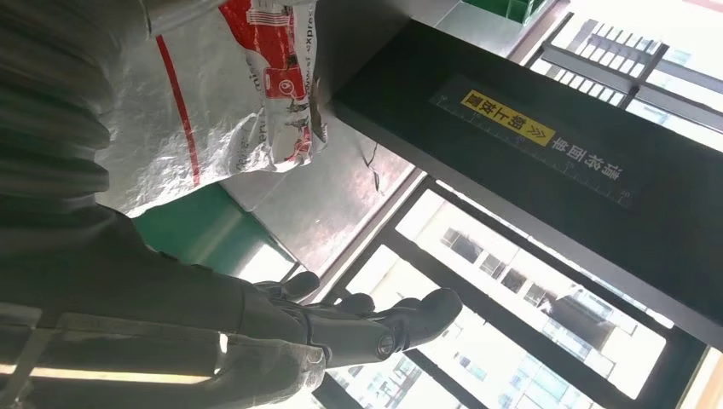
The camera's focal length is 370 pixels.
Measured from the camera, point (321, 49) is 12.5 in away.
